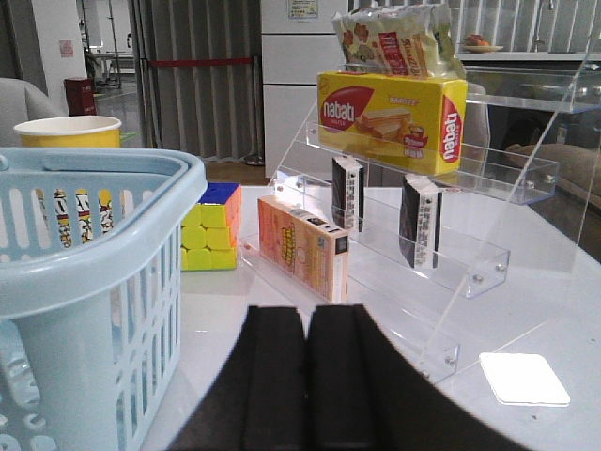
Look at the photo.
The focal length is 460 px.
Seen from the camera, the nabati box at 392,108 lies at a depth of 0.485 metres.
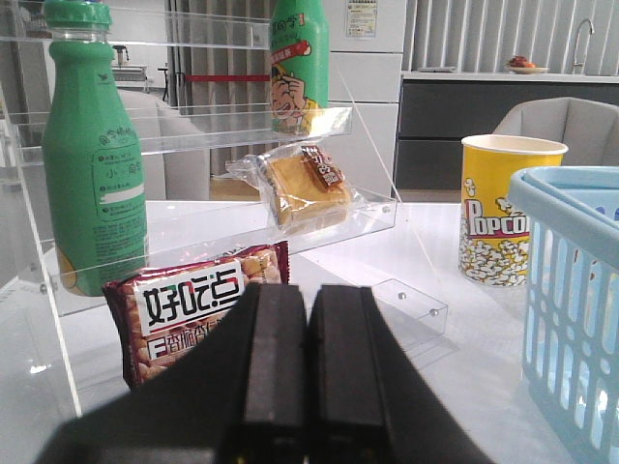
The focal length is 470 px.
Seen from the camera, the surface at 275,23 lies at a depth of 0.502 metres.
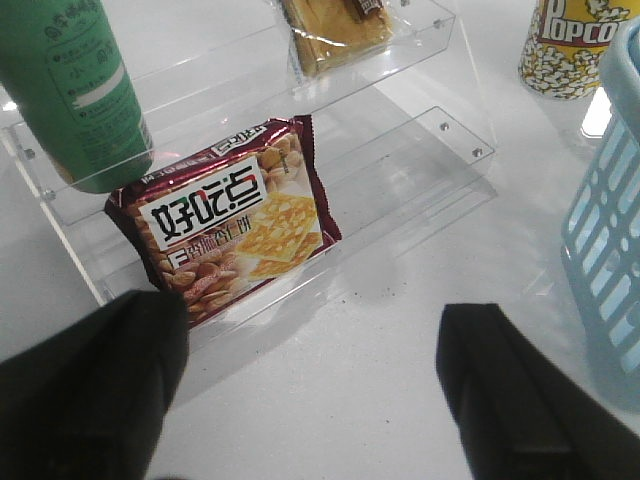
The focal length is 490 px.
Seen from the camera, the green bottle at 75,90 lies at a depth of 0.270 metres.
